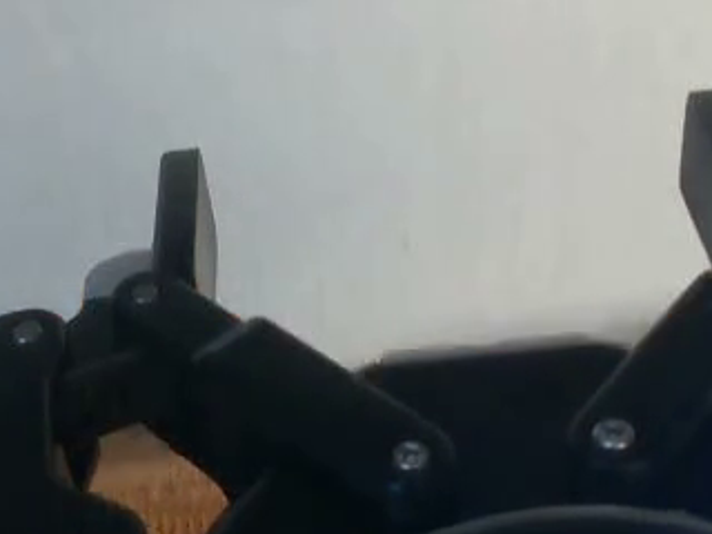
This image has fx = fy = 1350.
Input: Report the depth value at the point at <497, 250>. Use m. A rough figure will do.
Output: The depth is 0.50 meters.
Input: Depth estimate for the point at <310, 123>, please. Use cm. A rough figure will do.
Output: I'd say 46 centimeters.
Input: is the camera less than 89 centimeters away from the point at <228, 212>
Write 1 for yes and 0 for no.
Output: 1
